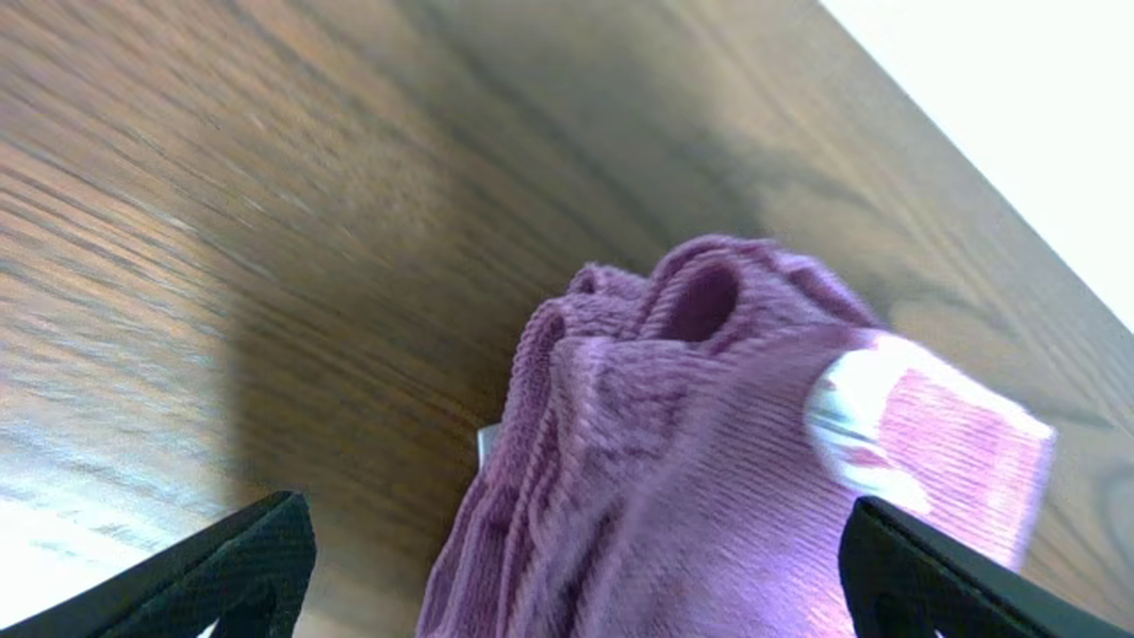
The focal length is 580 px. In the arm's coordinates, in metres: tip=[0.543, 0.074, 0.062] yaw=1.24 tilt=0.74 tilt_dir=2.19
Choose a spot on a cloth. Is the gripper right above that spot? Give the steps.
Cloth: at (727, 404)
Going straight down, the gripper lands at: (482, 487)
Offset right in the picture ≈ 0.039 m
Offset up in the picture ≈ 0.019 m
Picture right, in the arm's axes = (cos(yaw), sin(yaw)) = (cos(1.24), sin(1.24)) = (0.325, 0.946)
Picture up, in the arm's axes = (-sin(yaw), cos(yaw)) = (-0.946, 0.325)
Move = offset right × picture right + offset up × picture up = 0.039 × (0.325, 0.946) + 0.019 × (-0.946, 0.325) = (-0.005, 0.043) m
New position = tip + move = (0.543, 0.074) + (-0.005, 0.043) = (0.538, 0.117) m
Length of the move = √((-0.005)² + 0.043²) = 0.043 m
Lined up (within 0.02 m)? 0.043 ≥ 0.02, so no
